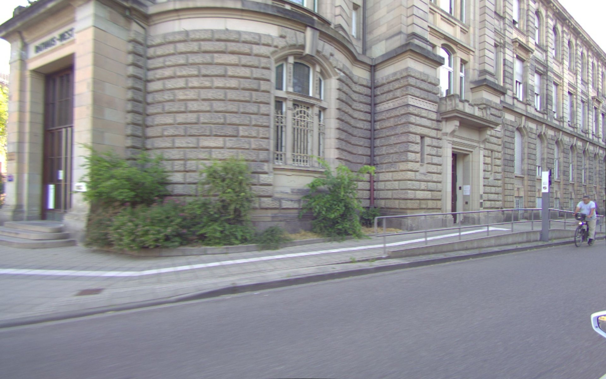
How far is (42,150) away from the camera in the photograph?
1109 centimetres

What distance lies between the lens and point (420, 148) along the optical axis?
12410 mm

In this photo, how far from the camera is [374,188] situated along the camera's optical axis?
12.9m

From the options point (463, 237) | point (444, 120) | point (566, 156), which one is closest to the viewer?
point (463, 237)

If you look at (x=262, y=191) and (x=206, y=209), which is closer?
(x=206, y=209)

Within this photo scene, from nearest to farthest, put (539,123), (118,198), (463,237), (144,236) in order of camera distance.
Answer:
(144,236), (118,198), (463,237), (539,123)

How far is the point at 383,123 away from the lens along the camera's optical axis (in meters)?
12.5

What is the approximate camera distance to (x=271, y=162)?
9766 mm

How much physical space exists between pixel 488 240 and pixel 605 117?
36.7 m

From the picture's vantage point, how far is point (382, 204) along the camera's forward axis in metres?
12.6

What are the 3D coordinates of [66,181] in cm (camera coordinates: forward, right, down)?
(1020, -785, -31)

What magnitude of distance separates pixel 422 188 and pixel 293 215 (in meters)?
5.66

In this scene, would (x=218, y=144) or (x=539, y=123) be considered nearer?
(x=218, y=144)

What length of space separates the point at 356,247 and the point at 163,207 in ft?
16.0

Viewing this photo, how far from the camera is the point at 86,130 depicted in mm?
8575

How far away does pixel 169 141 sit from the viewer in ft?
30.7

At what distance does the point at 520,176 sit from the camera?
20.9 metres

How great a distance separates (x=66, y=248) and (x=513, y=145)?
2384 centimetres

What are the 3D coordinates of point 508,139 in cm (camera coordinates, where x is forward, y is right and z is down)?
(1924, 1256, -312)

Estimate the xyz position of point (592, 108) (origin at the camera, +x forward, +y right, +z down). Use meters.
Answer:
(31.03, 28.68, -7.98)

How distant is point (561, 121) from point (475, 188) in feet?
57.5

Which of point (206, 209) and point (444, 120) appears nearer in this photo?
point (206, 209)

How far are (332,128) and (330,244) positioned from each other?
4.43 m
